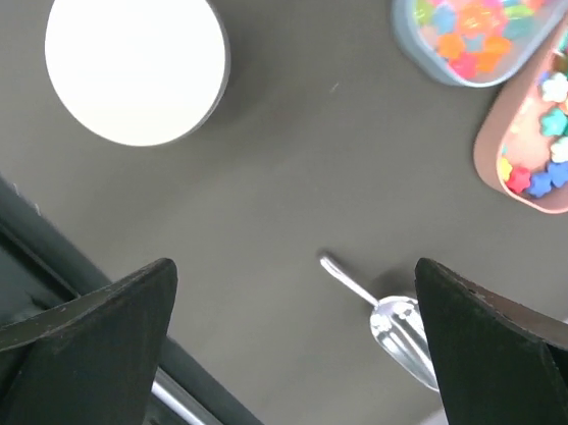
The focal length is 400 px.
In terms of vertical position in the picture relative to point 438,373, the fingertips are further up.
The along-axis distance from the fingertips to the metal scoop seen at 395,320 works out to 7.3 centimetres.
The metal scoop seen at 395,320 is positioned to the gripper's right.
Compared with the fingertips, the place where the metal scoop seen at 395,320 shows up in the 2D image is lower.
